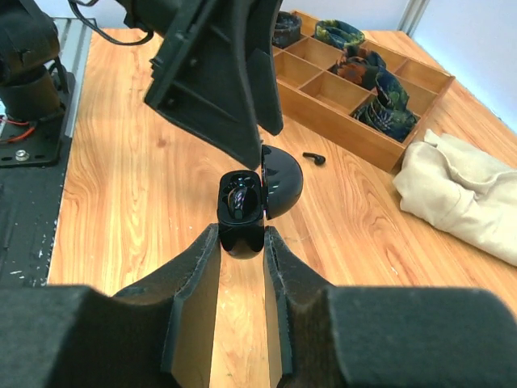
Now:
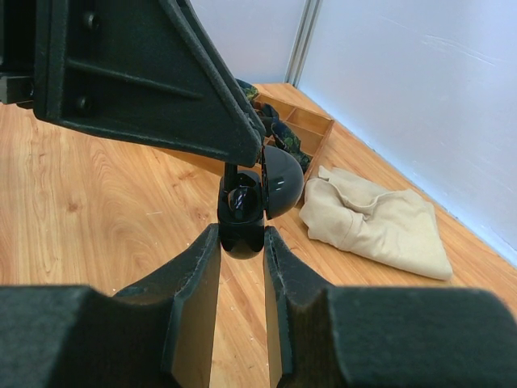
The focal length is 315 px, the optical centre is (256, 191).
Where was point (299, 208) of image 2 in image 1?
[393, 174]
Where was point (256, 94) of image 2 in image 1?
[362, 41]
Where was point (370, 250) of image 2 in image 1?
[476, 235]
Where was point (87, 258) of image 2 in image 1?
[170, 193]
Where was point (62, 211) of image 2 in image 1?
[152, 145]
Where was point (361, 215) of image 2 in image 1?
[472, 193]
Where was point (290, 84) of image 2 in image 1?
[403, 32]
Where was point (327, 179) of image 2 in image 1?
[435, 145]
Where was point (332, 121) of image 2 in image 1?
[451, 78]
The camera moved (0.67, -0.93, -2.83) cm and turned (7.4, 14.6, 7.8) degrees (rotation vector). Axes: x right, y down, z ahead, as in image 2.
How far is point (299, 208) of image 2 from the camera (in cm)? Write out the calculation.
Match in image 1: (393, 174)
Lens distortion: small
Corrected for the turn = (393, 174) rotated by (-7.4, -14.6, -7.8) degrees = (305, 203)
Parallax in x = 305 - 299 = 6 px, too small to triangulate
Depth by eye ≈ 50.5 cm
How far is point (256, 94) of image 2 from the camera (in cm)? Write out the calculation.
Match in image 1: (362, 41)
Lens distortion: small
Corrected for the turn = (362, 41) rotated by (-7.4, -14.6, -7.8) degrees = (259, 87)
Parallax in y = 87 - 94 = -7 px, too small to triangulate
Depth by eye ≈ 67.8 cm
